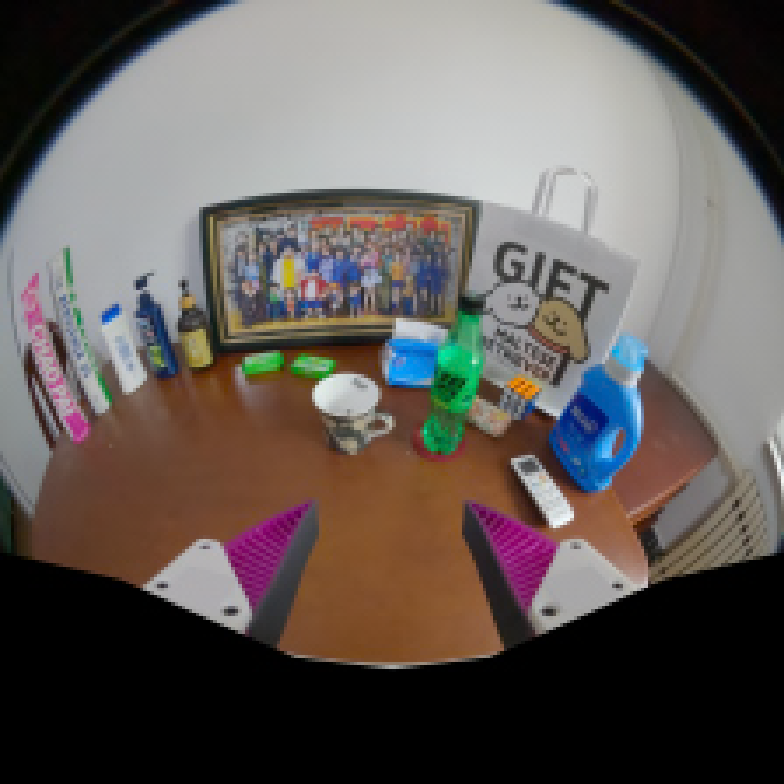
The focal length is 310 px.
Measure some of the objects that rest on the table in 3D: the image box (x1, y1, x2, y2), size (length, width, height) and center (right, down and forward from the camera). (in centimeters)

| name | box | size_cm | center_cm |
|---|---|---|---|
| white remote control | [511, 455, 574, 528] | [13.2, 5.0, 2.2] | [22.4, 15.1, 40.4] |
| white patterned mug | [312, 374, 396, 455] | [11.7, 9.3, 9.3] | [-5.7, 3.9, 45.7] |

